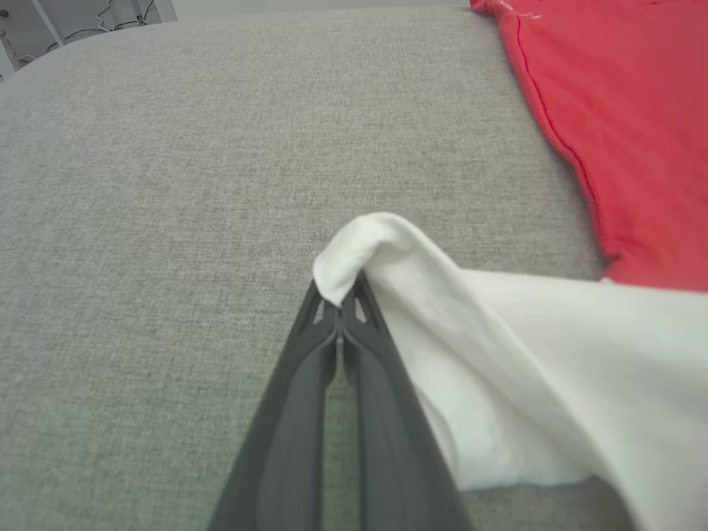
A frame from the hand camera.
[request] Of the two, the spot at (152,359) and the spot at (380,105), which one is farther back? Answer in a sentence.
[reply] The spot at (380,105) is the farther one.
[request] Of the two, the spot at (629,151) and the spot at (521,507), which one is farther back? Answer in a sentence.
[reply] The spot at (629,151) is the farther one.
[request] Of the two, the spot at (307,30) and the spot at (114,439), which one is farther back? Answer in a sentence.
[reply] The spot at (307,30) is the farther one.
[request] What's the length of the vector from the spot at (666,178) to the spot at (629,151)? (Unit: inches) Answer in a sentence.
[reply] That's roughly 0.7 in.
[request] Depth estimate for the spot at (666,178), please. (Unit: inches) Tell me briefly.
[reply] Depth: 5.6 in.
